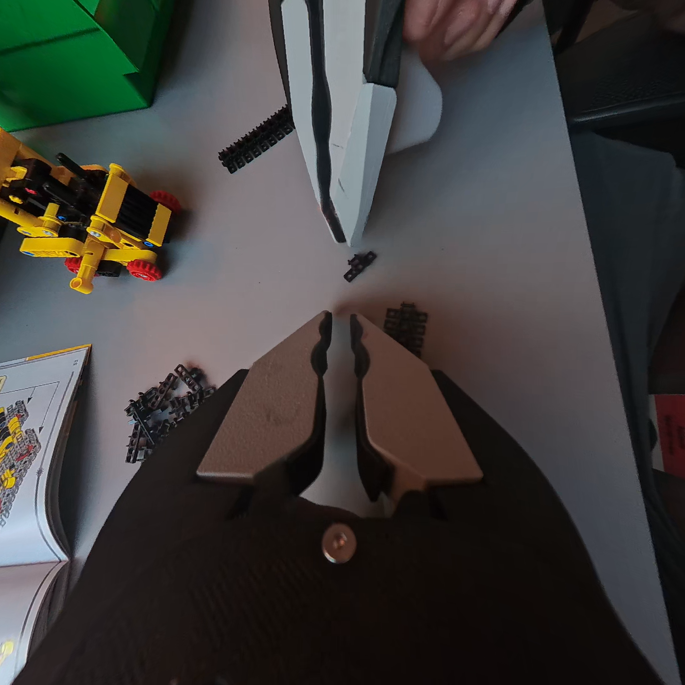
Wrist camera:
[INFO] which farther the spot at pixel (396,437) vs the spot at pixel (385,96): spot at pixel (385,96)
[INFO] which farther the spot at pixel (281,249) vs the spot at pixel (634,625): spot at pixel (281,249)
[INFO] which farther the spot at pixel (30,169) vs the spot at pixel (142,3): spot at pixel (142,3)
